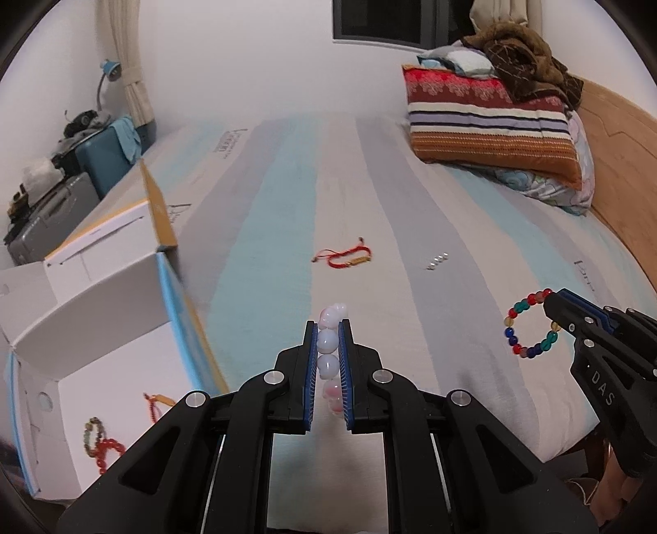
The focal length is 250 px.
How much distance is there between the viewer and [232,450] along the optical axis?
0.046 m

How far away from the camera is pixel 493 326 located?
31.1cm

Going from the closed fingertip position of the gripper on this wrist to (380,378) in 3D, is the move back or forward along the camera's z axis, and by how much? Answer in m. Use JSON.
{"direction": "back", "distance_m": 0.055}

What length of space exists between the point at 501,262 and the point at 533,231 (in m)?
0.231

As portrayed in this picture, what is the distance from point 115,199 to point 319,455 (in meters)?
0.937

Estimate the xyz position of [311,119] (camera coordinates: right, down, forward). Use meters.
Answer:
(-0.067, -0.680, 1.001)

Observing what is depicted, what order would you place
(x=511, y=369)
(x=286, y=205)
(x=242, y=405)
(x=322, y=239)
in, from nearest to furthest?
(x=242, y=405) < (x=511, y=369) < (x=322, y=239) < (x=286, y=205)

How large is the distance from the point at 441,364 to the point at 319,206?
398mm

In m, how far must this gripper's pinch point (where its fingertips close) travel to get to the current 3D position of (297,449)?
0.179

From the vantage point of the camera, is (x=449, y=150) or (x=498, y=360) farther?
(x=449, y=150)

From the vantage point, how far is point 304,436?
22.6cm

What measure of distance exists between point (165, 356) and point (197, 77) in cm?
124.7

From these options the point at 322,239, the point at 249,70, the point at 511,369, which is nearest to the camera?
the point at 511,369

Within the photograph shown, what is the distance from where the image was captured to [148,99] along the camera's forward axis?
0.828 metres

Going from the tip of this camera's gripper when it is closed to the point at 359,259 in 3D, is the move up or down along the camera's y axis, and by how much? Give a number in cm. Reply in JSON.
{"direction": "up", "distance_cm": 5.1}

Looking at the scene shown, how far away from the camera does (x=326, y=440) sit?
0.730 feet

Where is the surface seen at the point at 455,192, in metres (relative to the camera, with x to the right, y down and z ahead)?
(0.359, -0.215, 0.617)

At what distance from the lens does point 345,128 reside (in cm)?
93.2

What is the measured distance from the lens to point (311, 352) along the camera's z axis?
96mm

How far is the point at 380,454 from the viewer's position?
20.9 cm

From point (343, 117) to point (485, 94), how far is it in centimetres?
64.2

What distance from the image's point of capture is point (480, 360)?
10.95 inches

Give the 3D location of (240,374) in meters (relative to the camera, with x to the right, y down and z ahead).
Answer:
(-0.103, 0.126, 0.275)

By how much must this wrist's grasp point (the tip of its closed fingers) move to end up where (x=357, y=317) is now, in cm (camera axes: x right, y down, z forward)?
(4.2, 2.9, 20.0)

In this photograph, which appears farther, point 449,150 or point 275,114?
point 275,114

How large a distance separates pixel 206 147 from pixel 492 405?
3.775 ft
